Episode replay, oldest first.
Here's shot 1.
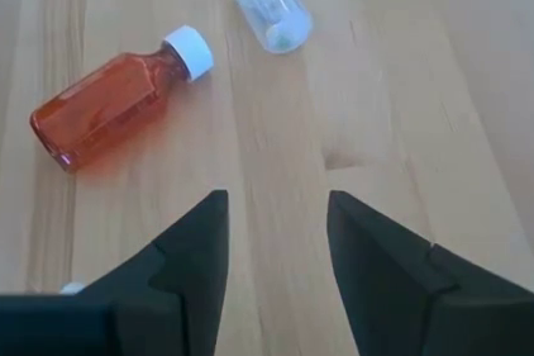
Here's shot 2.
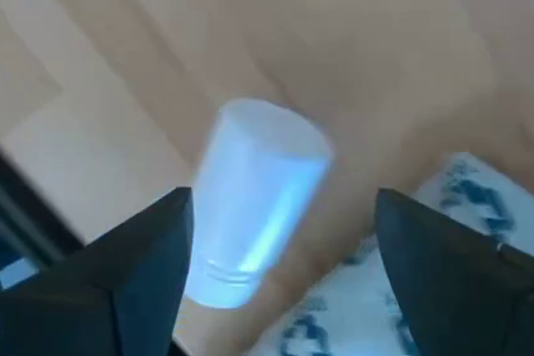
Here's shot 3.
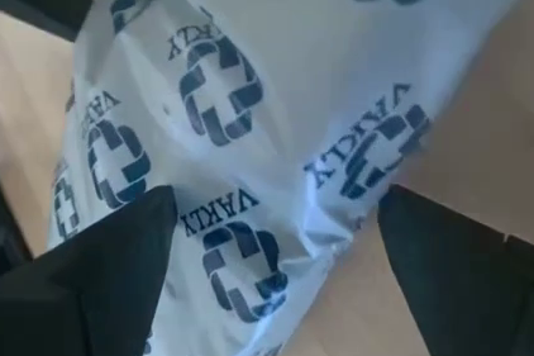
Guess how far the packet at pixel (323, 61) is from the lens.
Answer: 0.082 metres
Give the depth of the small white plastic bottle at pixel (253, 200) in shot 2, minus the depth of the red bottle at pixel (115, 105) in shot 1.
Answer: -0.090 metres
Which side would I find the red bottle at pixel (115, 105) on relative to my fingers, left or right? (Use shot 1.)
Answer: left
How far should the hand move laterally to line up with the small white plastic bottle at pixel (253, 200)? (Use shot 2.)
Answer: left by 0.008 metres
